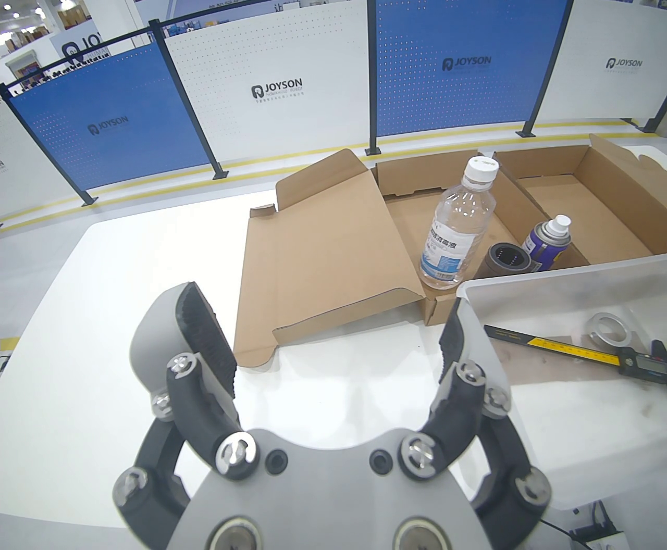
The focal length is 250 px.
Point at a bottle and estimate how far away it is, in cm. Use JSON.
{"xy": [464, 211], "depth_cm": 27.4}
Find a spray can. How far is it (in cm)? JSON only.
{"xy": [550, 237], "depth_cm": 29.0}
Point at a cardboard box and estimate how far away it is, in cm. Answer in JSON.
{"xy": [339, 251], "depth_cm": 39.1}
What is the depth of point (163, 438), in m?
0.077
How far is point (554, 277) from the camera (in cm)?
26.3
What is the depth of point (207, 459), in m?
0.064
